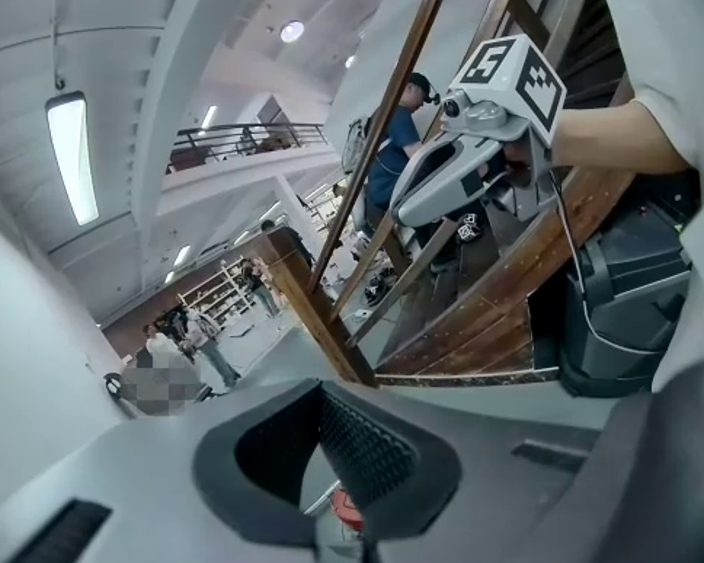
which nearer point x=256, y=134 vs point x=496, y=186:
Point x=496, y=186.
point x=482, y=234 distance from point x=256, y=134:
464 cm.
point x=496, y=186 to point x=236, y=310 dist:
614 cm.
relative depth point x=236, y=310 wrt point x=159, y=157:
415 cm.
